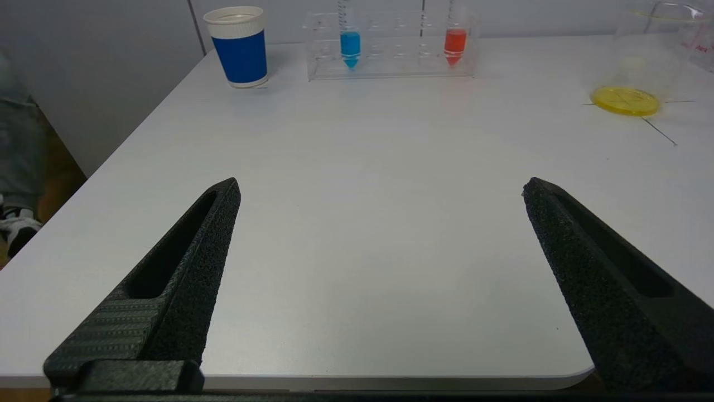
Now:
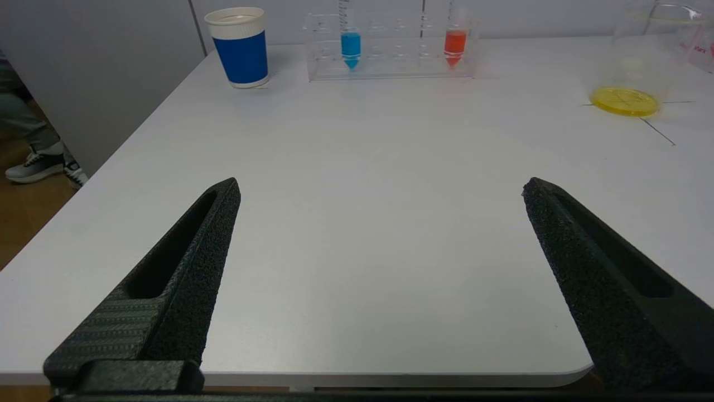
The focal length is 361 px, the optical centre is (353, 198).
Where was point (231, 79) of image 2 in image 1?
[229, 79]
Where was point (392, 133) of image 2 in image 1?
[392, 133]
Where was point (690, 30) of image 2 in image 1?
[692, 29]
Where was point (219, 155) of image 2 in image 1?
[218, 155]
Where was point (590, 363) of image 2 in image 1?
[591, 364]
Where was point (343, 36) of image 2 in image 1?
[343, 35]
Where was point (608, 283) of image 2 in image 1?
on the gripper
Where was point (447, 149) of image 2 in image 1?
[447, 149]
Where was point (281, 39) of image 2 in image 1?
[281, 38]
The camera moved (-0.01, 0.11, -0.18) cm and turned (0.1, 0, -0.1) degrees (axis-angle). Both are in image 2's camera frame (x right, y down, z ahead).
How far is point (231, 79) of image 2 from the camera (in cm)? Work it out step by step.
In image 1: (229, 79)
Lens distortion: small
Without the rotation = (229, 79) rotated by (-0.1, 0, 0.1) degrees = (229, 79)
Parallax in x = 229 − 231 = -2 px, too small to triangulate
Depth by eye ≈ 51.9 cm
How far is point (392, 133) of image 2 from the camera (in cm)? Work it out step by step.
In image 1: (392, 133)
Lens distortion: small
Without the rotation = (392, 133) rotated by (-0.1, 0, 0.1) degrees = (392, 134)
Parallax in y = 134 − 133 = 1 px, too small to triangulate
Depth by eye ≈ 40.9 cm
